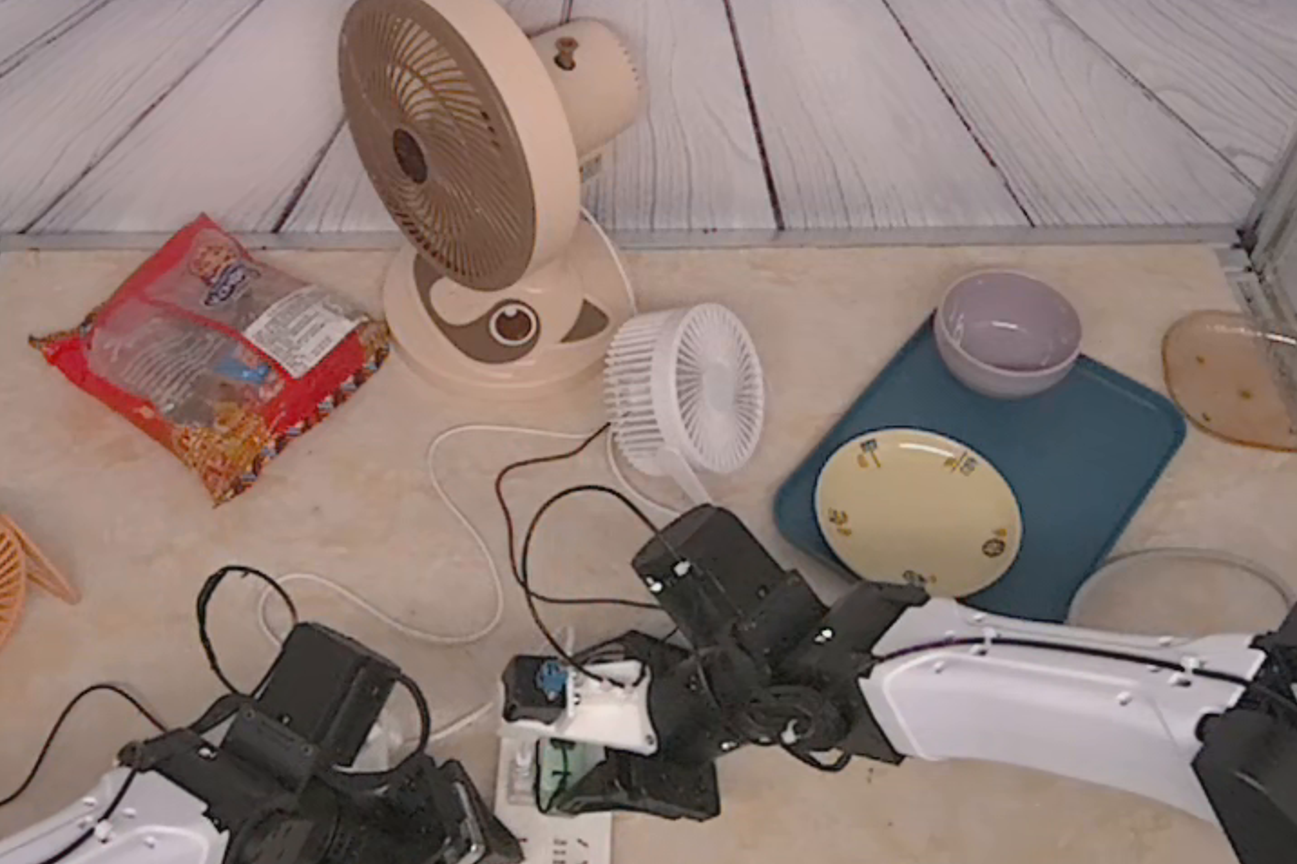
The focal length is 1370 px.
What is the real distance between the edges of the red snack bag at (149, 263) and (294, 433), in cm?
22.0
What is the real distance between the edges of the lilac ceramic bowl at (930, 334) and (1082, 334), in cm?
12.1
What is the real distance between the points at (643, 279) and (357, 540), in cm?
35.0
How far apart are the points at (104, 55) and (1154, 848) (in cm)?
97.1
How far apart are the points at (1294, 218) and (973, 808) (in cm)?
65.6
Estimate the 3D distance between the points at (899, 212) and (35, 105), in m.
0.771
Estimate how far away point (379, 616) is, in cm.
98.9
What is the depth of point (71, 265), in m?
1.230
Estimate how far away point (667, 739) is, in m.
0.769
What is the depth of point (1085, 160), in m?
1.217
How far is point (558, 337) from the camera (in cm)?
114.0
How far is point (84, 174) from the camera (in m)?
1.225
